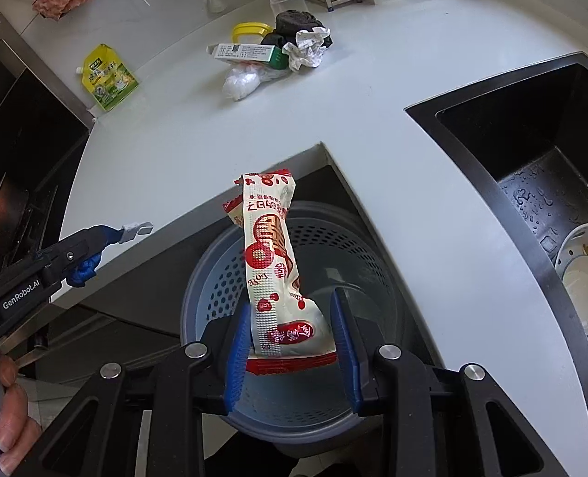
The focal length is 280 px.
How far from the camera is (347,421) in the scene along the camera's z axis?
0.711 feet

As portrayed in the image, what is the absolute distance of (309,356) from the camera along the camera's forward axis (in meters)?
0.11

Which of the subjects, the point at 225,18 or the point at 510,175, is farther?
the point at 225,18

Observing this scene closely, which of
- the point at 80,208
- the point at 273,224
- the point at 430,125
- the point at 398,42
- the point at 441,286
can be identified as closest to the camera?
the point at 273,224

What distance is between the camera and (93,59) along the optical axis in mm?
498

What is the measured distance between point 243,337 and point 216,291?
0.944ft

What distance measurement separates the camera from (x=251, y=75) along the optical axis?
33.7 centimetres

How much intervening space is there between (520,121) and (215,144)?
43.1 centimetres

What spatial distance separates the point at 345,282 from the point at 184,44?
2.314 ft

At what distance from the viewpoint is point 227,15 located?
551 mm

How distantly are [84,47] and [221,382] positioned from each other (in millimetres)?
857

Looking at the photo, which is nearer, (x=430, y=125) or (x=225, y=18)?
(x=430, y=125)

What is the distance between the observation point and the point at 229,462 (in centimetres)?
39.2

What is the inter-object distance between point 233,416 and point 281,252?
0.758 feet

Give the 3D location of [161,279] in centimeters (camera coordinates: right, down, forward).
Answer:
(-20.9, 6.6, 41.1)

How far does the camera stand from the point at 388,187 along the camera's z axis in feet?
0.75

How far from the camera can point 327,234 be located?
1.160 feet

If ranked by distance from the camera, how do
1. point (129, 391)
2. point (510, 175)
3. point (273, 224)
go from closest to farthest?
point (129, 391) → point (273, 224) → point (510, 175)

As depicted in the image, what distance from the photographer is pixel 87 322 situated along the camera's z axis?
45.8 centimetres

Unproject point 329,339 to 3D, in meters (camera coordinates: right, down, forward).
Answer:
(0.015, 0.043, 0.113)

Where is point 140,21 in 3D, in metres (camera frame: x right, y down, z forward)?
(-0.392, -0.552, 0.482)

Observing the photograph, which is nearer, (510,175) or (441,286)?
(441,286)

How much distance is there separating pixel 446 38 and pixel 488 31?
0.324 ft
